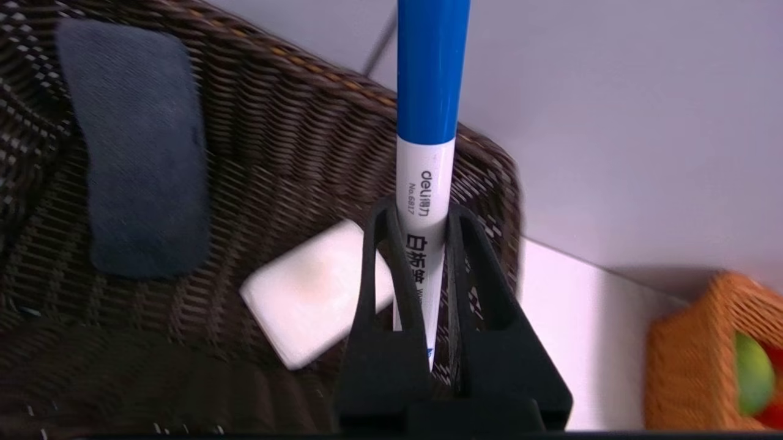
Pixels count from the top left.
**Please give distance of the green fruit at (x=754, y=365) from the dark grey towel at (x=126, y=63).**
roughly 51.3 cm

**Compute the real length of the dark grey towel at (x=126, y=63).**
roughly 13.8 cm

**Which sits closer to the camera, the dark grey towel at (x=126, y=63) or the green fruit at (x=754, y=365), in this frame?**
the dark grey towel

